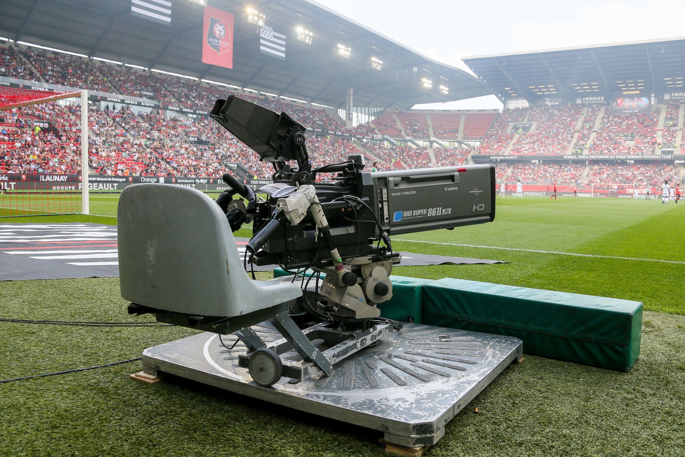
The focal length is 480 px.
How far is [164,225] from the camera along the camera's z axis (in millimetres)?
1962

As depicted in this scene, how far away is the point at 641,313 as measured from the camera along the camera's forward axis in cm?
324

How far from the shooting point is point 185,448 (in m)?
2.02

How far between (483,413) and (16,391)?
247 cm

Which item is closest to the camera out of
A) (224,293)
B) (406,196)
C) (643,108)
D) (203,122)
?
(224,293)

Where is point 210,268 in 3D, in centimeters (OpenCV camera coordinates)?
(-53, 16, 192)

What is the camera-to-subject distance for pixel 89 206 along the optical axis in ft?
58.0

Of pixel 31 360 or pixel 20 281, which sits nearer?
pixel 31 360

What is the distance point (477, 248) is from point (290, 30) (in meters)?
30.9

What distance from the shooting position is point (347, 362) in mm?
2820

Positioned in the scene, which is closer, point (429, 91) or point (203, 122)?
point (203, 122)

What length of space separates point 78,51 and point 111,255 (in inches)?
1271

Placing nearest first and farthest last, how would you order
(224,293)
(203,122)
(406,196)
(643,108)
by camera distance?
(224,293) → (406,196) → (203,122) → (643,108)

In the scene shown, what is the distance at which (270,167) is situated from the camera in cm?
4088

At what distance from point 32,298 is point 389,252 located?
375 cm

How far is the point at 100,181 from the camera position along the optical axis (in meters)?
25.0

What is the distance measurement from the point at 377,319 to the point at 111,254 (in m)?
5.68

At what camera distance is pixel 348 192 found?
2.91m

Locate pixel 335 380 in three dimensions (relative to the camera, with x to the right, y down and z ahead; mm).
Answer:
(-37, 801, 2539)

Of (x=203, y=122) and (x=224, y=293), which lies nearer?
(x=224, y=293)

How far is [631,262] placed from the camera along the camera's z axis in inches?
303

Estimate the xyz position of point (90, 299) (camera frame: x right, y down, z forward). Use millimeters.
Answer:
(-2500, 700, 4773)

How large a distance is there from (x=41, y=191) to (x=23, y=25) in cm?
1606
